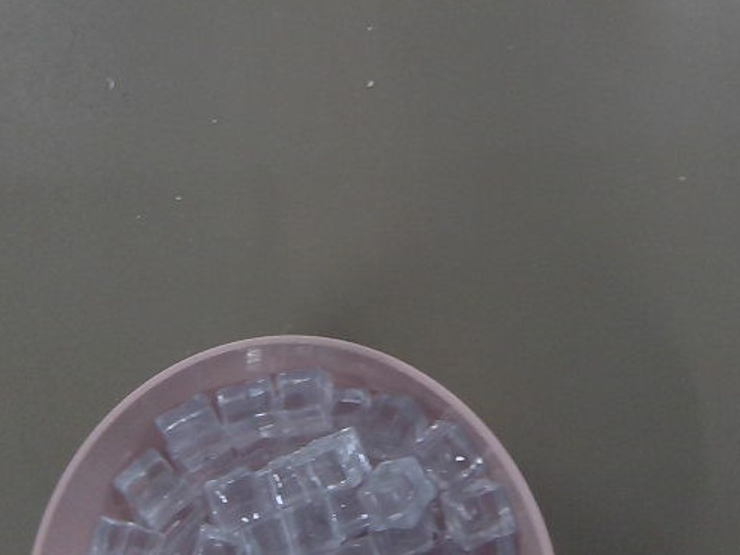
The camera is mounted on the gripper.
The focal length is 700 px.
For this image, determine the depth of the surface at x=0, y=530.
The depth is 379 millimetres.
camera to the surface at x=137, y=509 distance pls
304 millimetres from the camera.
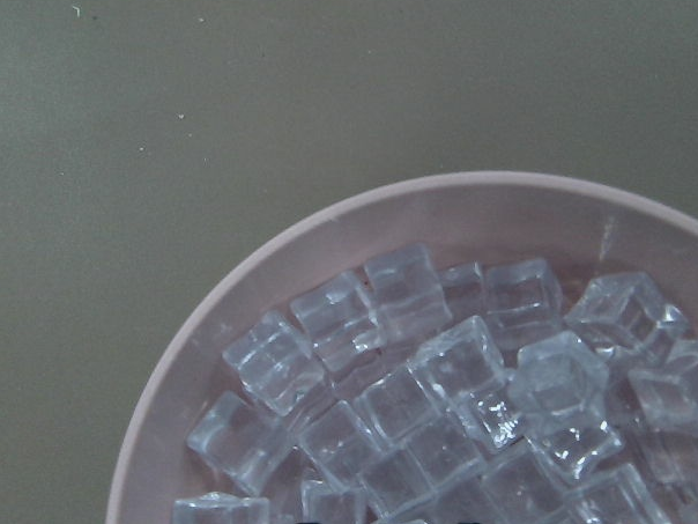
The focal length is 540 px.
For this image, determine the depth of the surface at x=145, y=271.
The depth is 255 millimetres.
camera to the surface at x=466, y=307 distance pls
179 millimetres from the camera.
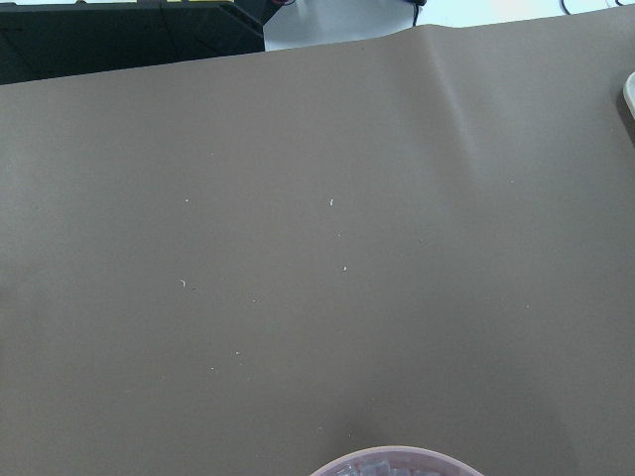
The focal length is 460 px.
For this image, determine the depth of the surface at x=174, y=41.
The depth is 536 millimetres.
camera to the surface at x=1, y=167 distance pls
475 millimetres from the camera.
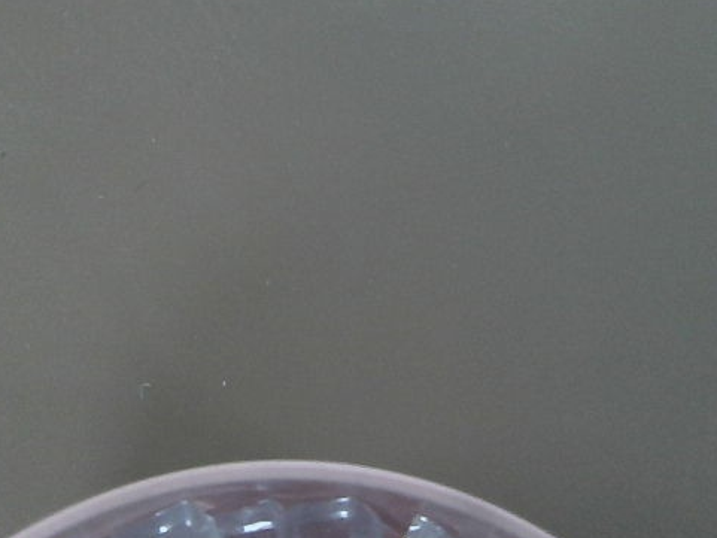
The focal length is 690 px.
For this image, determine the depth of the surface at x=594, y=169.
The depth is 252 millimetres.
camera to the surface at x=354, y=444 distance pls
232 millimetres from the camera.
